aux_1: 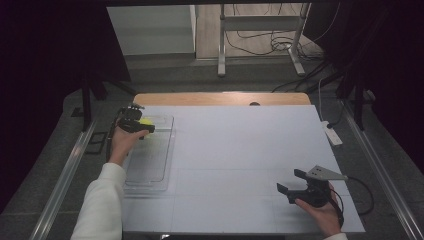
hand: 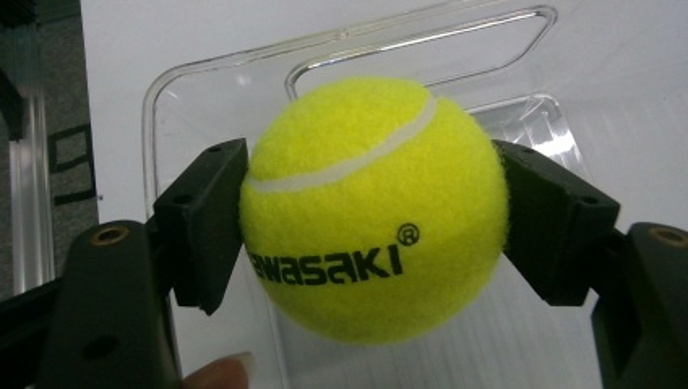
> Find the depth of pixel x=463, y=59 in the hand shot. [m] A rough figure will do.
0.17 meters
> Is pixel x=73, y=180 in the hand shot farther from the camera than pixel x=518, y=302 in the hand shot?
Yes
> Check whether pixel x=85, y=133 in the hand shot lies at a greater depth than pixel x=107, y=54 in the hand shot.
Yes
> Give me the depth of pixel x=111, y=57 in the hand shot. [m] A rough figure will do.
0.19 meters
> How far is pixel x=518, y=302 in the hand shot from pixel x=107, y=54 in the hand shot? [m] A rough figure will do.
0.24 meters
